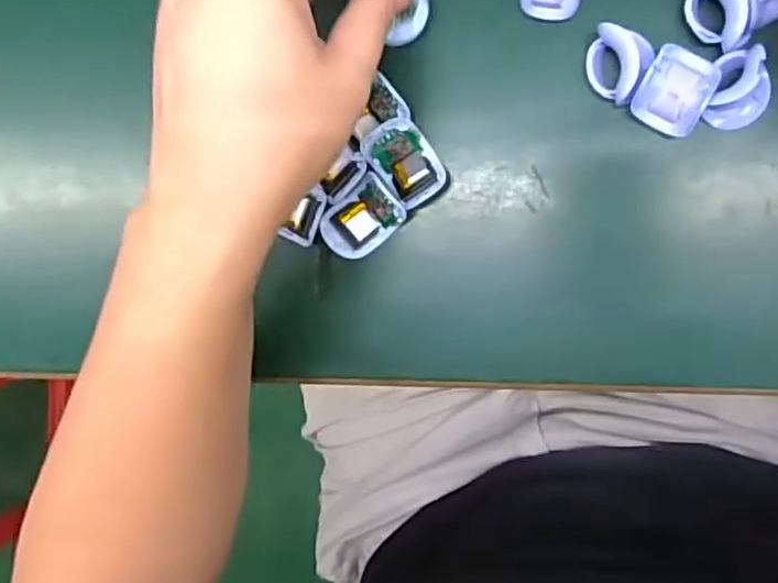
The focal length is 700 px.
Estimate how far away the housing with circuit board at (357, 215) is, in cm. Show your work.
Opposite edges: (329, 250), (390, 192)
Physical size: about 4.3 cm
Size in pixels = sqrt((390 - 329)^2 + (250 - 192)^2) = 84 px
Depth = focal length * physical size / size in pixels = 700 * 4.3 / 84 = 35.8 cm
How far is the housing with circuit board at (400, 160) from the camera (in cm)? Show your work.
Opposite edges: (378, 127), (434, 200)
Physical size: about 4.6 cm
Size in pixels = sqrt((434 - 378)^2 + (200 - 127)^2) = 92 px
Depth = focal length * physical size / size in pixels = 700 * 4.6 / 92 = 35.0 cm
